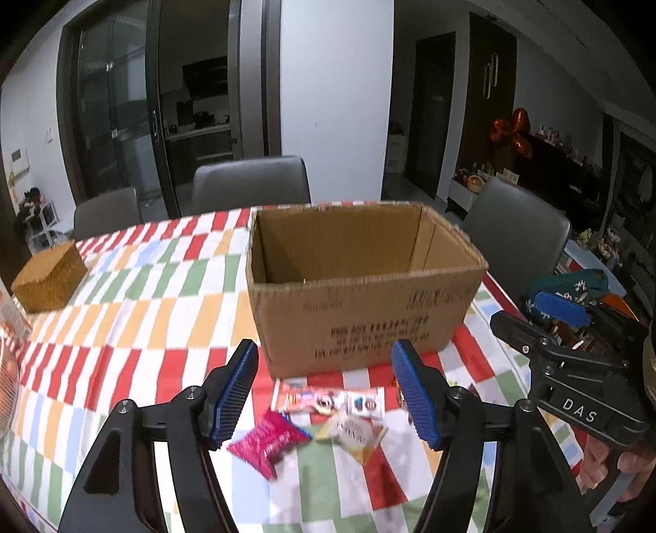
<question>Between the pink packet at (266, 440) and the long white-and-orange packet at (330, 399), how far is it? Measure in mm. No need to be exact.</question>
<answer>Just about 86 millimetres.</answer>
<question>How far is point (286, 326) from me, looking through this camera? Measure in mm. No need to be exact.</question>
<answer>Point (286, 326) sits about 214 millimetres away.</answer>
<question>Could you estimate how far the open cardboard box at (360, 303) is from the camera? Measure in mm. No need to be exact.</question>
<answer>Close to 210 millimetres.</answer>
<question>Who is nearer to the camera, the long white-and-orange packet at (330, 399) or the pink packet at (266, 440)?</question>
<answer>Should be the pink packet.</answer>
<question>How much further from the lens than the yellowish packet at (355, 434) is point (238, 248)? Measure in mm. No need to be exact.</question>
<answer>By about 288 millimetres.</answer>
